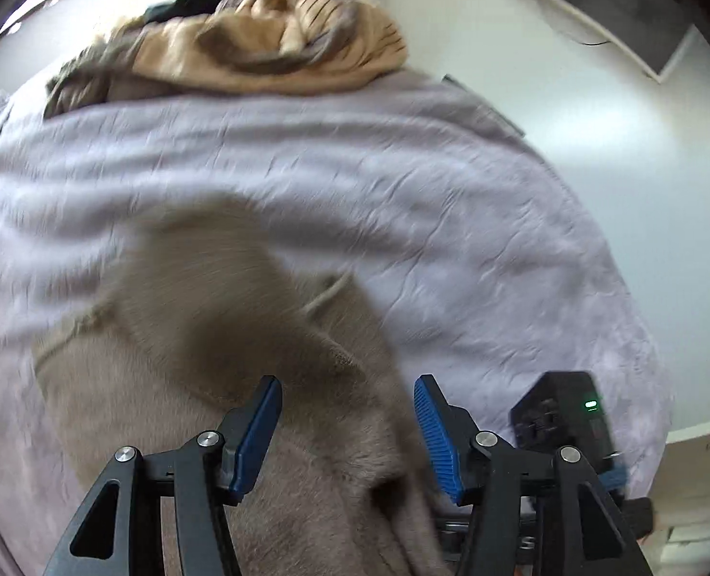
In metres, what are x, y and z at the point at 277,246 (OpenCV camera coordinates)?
(-0.061, -0.033, 0.226)

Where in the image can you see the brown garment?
(313, 489)

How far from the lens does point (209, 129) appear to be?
0.812 feet

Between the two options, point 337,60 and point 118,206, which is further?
point 337,60

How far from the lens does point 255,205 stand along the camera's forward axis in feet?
0.73

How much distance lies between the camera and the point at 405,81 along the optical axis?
0.32 metres

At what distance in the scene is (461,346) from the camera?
0.22m

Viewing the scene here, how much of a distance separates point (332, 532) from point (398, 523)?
0.122ft

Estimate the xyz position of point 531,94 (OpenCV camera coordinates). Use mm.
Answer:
(524, -581, 622)

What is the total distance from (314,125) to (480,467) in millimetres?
310

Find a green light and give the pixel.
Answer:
(591,404)

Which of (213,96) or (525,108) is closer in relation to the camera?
(213,96)

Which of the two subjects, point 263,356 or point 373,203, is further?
point 373,203

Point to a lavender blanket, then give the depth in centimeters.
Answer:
(393, 193), 25.7 centimeters

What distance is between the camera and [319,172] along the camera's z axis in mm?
251

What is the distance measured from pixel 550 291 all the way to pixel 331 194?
0.760ft

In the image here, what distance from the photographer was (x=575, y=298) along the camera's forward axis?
0.26m

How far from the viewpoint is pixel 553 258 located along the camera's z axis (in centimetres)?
26.6

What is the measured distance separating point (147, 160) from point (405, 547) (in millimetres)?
372

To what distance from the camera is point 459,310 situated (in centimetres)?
23.3
